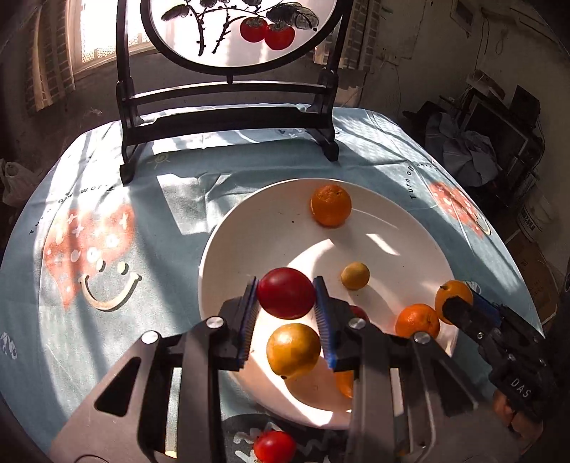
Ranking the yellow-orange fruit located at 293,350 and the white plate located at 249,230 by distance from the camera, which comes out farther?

white plate

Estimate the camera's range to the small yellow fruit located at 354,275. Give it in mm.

188

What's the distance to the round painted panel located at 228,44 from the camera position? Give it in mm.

233

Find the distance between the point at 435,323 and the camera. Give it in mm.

145

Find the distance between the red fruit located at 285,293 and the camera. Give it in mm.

105

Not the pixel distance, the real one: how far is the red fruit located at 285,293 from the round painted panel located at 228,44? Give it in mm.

338

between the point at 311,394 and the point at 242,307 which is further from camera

point at 311,394

